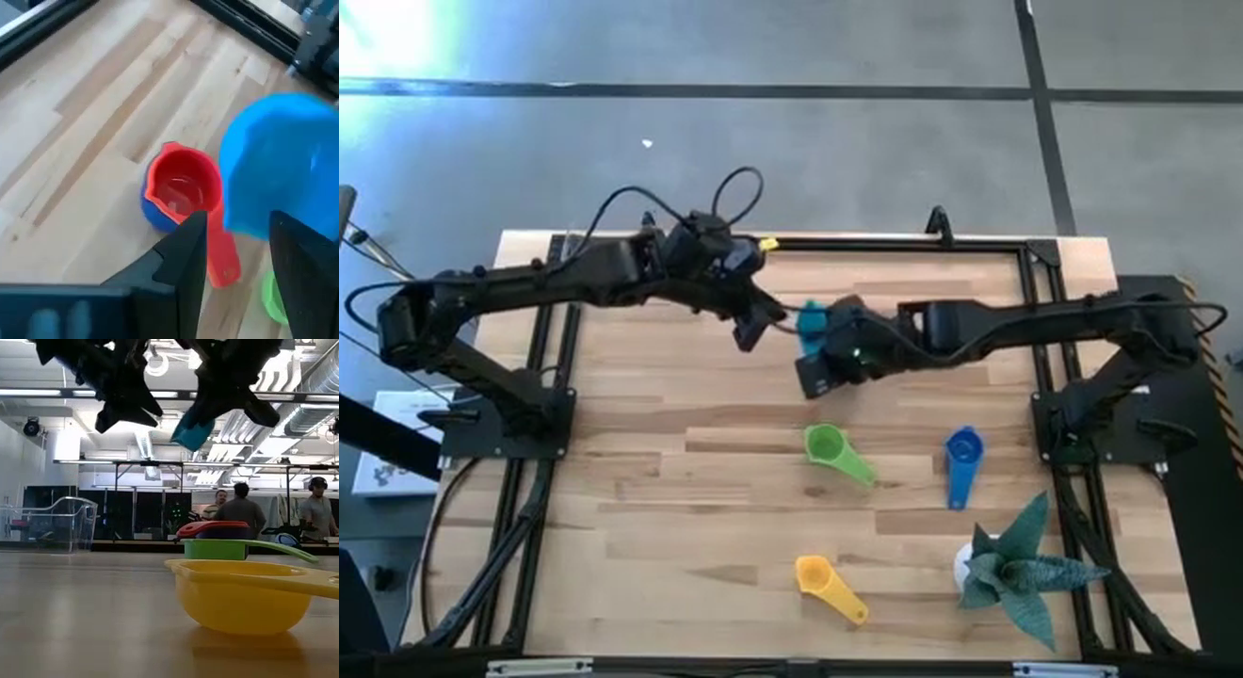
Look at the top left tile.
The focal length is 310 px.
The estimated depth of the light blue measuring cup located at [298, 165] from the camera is 5.3 inches.
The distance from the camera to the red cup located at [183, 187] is 13.5 inches.
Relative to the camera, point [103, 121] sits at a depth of 14.9 inches.
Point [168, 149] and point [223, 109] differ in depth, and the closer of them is point [168, 149].
